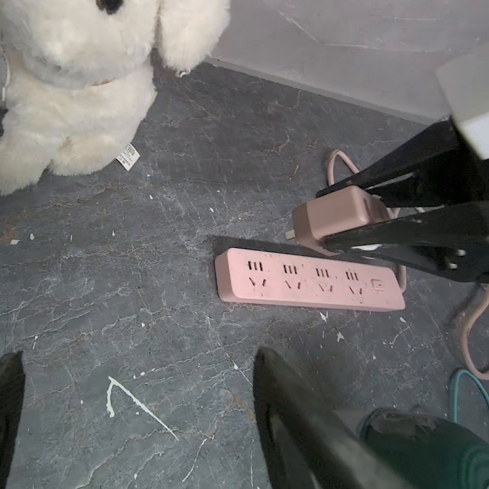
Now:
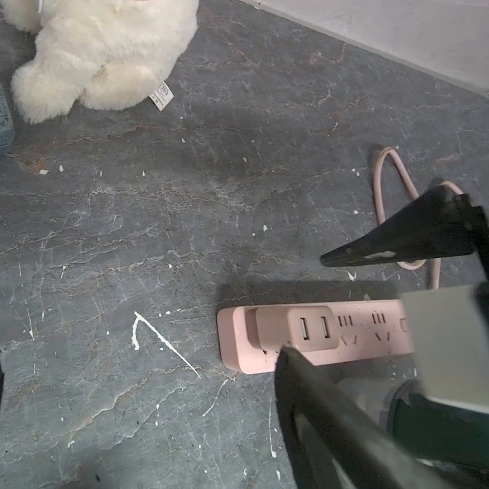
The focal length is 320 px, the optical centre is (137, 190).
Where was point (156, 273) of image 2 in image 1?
[129, 333]
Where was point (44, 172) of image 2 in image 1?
[15, 242]
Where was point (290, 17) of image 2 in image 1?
[246, 71]
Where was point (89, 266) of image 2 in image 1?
[61, 333]
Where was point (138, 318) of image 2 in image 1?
[112, 383]
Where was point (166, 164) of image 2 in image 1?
[135, 222]
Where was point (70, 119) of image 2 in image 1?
[40, 187]
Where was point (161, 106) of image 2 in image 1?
[128, 166]
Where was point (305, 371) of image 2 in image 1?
on the gripper
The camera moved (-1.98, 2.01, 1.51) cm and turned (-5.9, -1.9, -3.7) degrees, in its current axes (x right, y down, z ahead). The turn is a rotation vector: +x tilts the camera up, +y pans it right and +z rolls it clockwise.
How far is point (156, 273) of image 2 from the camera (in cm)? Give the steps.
In image 1: (129, 333)
Lens distortion: small, but non-square pixels can throw off triangulation
Depth by eye ≈ 26.4 cm
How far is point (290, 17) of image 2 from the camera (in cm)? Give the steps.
In image 1: (246, 71)
Lens distortion: small, but non-square pixels can throw off triangulation
Depth by eye ≈ 45.5 cm
